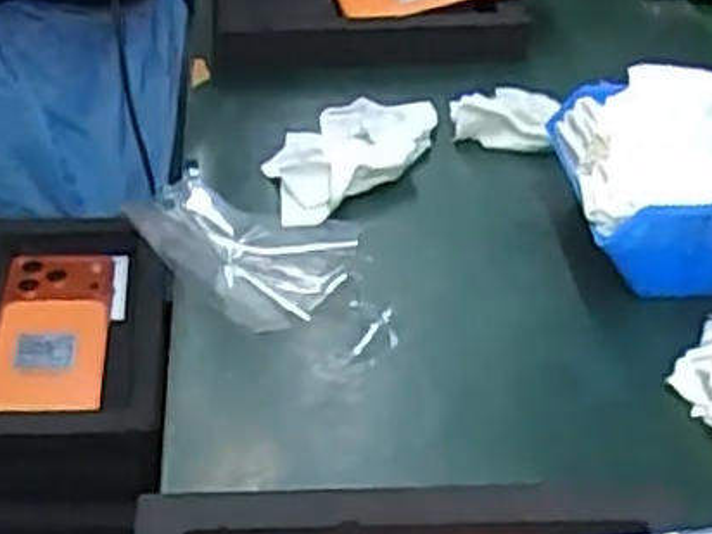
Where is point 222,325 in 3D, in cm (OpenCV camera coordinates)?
(-6.7, 2.9, 54.3)

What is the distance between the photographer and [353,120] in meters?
0.70

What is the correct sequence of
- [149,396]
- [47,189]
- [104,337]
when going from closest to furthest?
[149,396] → [104,337] → [47,189]

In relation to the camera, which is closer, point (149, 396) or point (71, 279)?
point (149, 396)

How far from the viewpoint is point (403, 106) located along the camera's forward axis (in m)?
0.70

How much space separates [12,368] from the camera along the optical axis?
0.70 meters

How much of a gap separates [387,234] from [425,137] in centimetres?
10.5

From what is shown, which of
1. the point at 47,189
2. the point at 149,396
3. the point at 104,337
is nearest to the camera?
the point at 149,396

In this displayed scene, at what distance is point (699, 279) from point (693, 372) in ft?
0.24

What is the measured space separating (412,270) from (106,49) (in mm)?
415

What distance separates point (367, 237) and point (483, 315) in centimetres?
8.1

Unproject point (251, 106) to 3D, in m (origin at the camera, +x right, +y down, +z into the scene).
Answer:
(-0.071, -0.108, 0.735)

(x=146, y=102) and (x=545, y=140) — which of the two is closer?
(x=545, y=140)

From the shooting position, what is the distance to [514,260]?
2.011ft

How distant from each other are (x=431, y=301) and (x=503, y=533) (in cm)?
17.5

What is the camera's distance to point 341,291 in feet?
1.91

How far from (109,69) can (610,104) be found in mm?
450

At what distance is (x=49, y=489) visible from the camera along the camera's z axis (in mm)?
693

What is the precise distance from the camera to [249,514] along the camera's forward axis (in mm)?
430

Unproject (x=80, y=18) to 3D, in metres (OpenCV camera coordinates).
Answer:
(-0.226, -0.204, 0.881)

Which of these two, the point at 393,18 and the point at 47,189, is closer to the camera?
the point at 393,18

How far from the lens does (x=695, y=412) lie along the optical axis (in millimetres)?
523

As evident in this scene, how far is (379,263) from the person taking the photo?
60.1 centimetres
